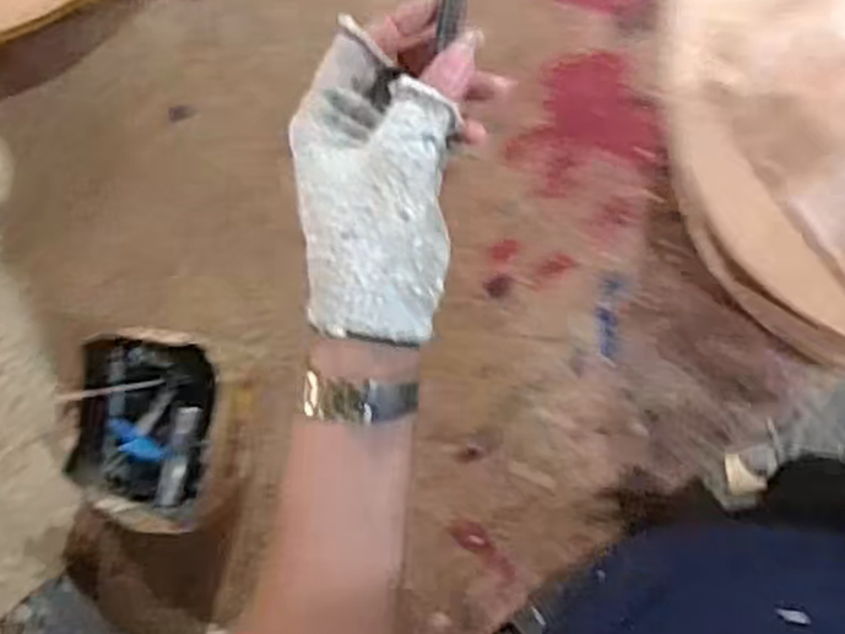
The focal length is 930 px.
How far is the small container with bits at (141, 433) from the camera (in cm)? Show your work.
Edge pixels: (149, 333), (149, 533)
Physical size ≈ 14.0 cm
Size in the image = 533 - 333 = 200 px
Distance = focal length × physical size / size in the image = 930 × 14.0 / 200 = 65.1 cm
